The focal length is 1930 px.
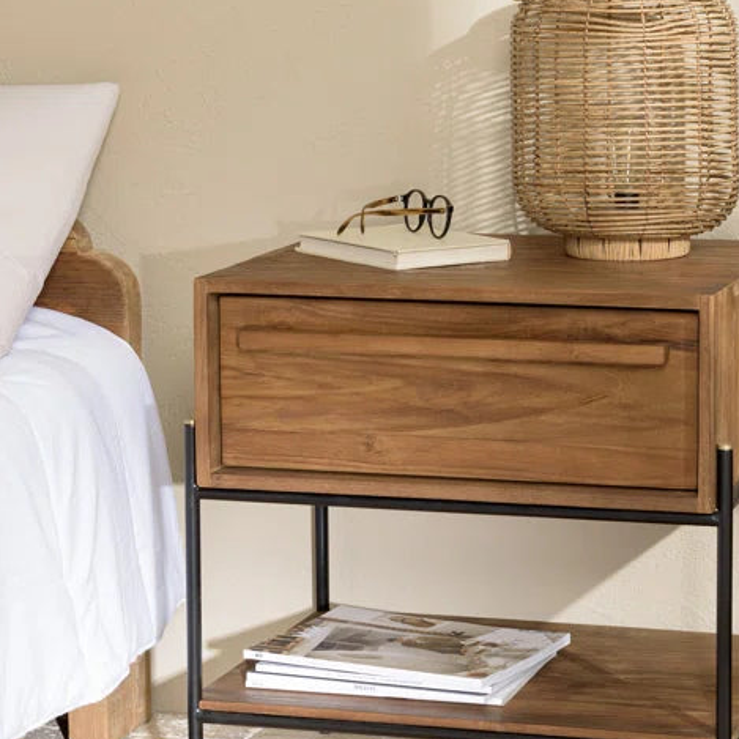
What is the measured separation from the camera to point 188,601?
2295mm

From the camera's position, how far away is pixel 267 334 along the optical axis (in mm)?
2206

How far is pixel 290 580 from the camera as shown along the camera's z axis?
2743 millimetres

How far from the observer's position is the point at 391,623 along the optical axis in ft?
8.23

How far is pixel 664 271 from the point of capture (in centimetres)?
219

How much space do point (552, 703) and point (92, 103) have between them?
1.05m

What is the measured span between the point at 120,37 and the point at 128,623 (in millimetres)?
830

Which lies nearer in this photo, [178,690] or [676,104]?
[676,104]

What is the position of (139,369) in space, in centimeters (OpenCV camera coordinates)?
(-31, 0, 262)

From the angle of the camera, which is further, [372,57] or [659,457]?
[372,57]

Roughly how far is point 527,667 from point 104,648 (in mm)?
521

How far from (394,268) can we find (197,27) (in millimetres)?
644

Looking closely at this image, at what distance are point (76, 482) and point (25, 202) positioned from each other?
40 cm

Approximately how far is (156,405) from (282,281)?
585mm

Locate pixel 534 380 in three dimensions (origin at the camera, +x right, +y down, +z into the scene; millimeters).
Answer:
(181, 12, 2107)

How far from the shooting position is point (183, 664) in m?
2.80

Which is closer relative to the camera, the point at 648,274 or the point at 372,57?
the point at 648,274

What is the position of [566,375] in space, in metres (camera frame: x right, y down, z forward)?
(0.21, 0.01, 2.09)

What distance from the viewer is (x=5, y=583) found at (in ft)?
7.24

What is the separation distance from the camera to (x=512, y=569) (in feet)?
8.61

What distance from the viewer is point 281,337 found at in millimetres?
2202
